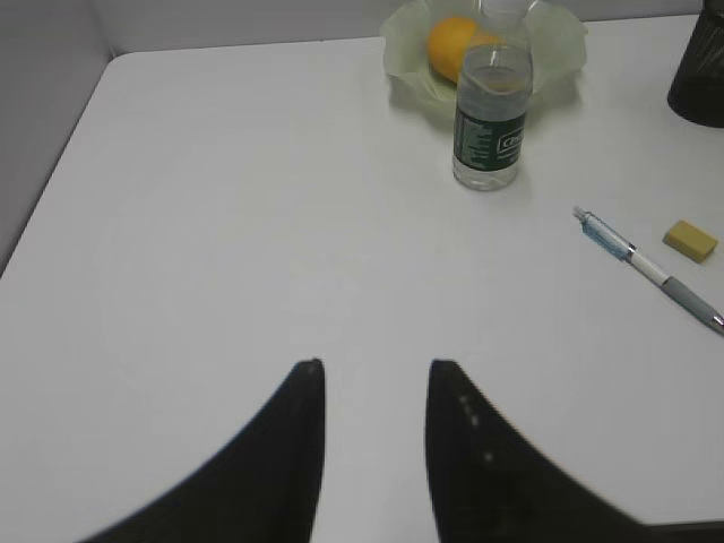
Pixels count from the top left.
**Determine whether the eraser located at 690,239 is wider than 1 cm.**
yes

